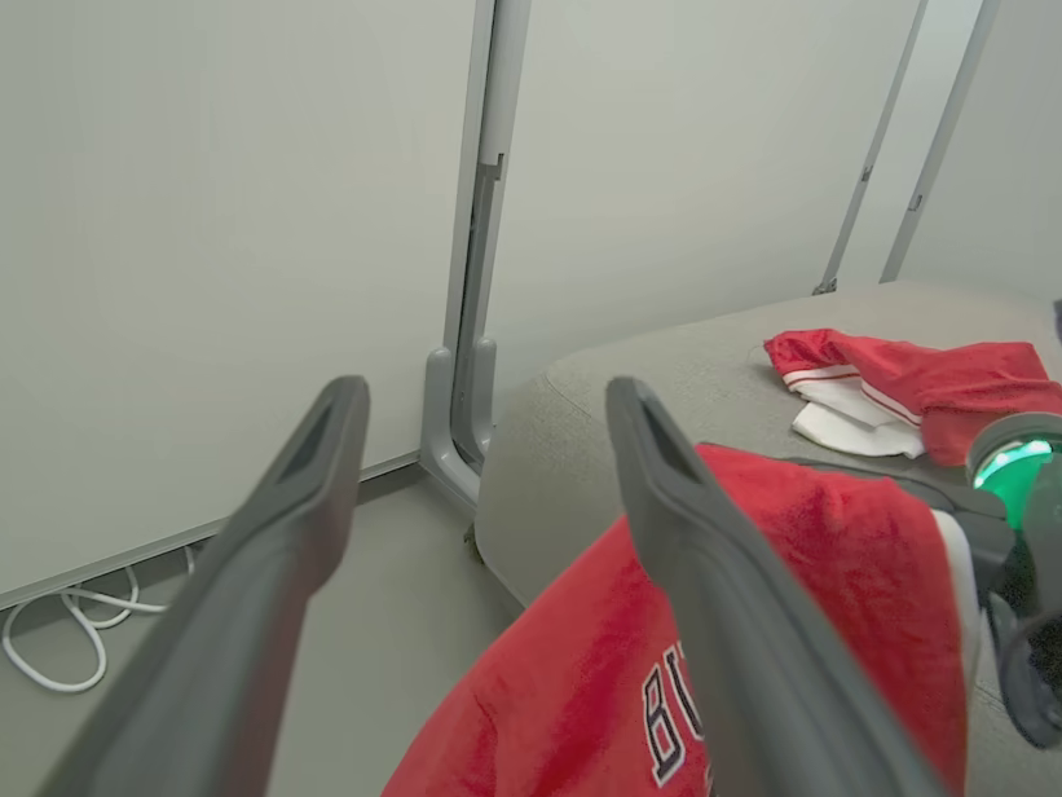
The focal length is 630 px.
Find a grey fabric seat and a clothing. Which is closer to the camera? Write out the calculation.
Grey fabric seat: pixel (551, 503), depth ≈ 56.6 cm
Clothing: pixel (907, 397), depth ≈ 47.0 cm
Compare the depths: 47.0 < 56.6
Answer: clothing
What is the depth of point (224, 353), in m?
0.653
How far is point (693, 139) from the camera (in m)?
0.989
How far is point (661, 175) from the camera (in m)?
0.980
